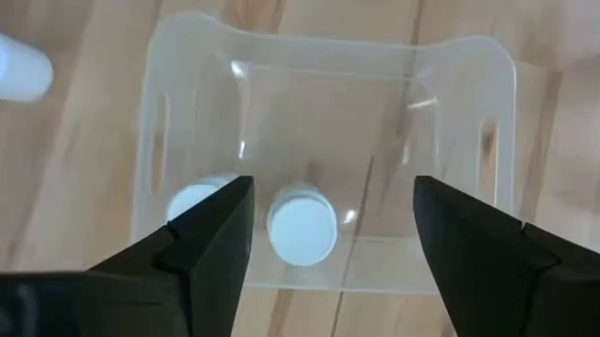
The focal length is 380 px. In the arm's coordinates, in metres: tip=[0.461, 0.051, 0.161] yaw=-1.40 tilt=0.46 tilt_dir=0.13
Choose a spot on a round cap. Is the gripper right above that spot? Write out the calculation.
Round cap: pixel (302, 222)
Going straight down, the gripper lands at: (315, 182)
Error right in the image ≈ -0.010 m
Error up in the image ≈ -0.019 m
Image right, in the arm's axes = (cos(yaw), sin(yaw)) = (cos(-1.40), sin(-1.40)) = (0.170, -0.985)
Image up, in the arm's axes = (-sin(yaw), cos(yaw)) = (0.985, 0.170)
Move = error right × image right + error up × image up = -0.010 × (0.170, -0.985) + (-0.019) × (0.985, 0.170) = (-0.020, 0.007) m
Target = tip + move = (0.461, 0.051) + (-0.020, 0.007) = (0.441, 0.058) m
Distance to move = √((-0.020)² + 0.007²) = 0.021 m
Lined up (within 0.02 m)? 0.021 ≥ 0.02, so no
